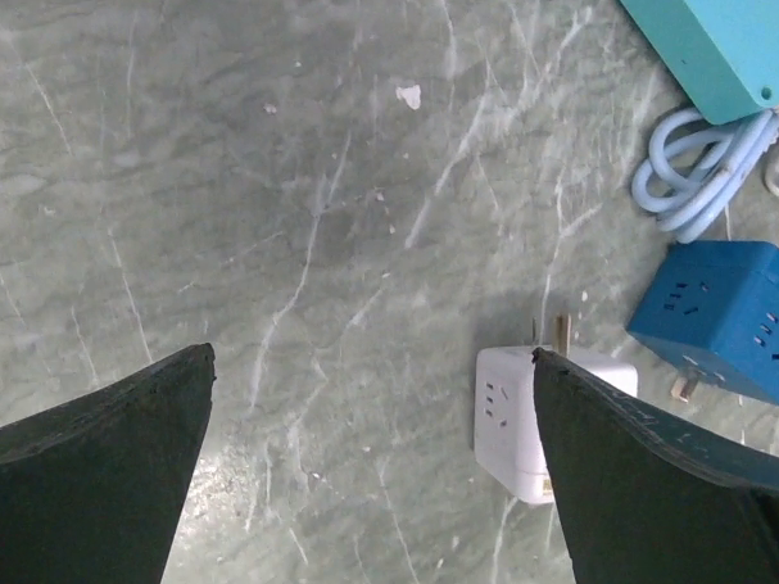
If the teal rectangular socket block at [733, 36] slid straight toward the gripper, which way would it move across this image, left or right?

left

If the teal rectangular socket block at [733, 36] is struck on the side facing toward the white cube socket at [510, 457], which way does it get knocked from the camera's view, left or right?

right

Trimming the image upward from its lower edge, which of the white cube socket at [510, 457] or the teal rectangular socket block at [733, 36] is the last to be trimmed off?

the teal rectangular socket block

